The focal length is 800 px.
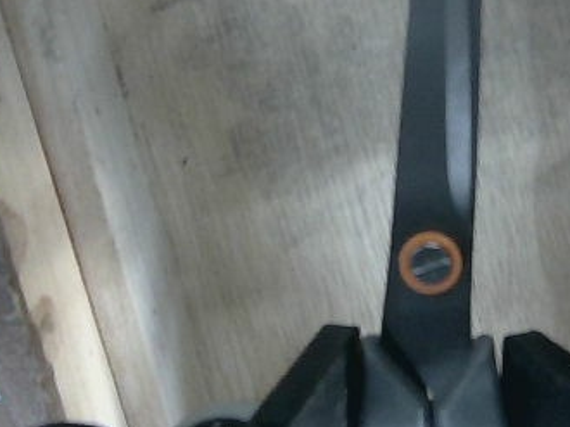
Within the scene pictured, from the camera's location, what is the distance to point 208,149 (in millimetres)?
215

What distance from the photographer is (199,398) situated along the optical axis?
0.727ft

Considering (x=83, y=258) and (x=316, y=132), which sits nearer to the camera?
(x=83, y=258)

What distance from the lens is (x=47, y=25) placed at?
19.3cm

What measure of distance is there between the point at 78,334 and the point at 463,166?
96mm

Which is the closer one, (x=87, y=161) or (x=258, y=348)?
(x=87, y=161)

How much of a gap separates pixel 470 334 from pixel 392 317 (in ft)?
0.044

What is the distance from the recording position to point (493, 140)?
0.212m

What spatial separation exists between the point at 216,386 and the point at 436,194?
0.371 feet

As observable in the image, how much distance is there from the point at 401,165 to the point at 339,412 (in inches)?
1.64

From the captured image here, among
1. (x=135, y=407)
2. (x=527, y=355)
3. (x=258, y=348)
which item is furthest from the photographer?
(x=258, y=348)

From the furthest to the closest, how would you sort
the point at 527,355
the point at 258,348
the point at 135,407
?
1. the point at 258,348
2. the point at 135,407
3. the point at 527,355

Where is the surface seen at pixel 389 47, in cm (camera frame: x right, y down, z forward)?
(2.8, -4.4, 21.1)

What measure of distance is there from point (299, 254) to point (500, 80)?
0.072 metres

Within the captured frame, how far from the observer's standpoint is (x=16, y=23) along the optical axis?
183 mm

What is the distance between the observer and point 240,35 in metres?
0.212

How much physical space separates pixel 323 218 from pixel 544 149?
6.3cm

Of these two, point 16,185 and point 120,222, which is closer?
point 16,185

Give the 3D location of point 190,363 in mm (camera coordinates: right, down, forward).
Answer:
(-25, 40, 221)

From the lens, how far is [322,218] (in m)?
0.218

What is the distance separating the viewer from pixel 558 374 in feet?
0.401

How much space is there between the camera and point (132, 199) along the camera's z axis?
0.690 feet

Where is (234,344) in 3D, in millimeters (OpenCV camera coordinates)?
(-14, 36, 223)
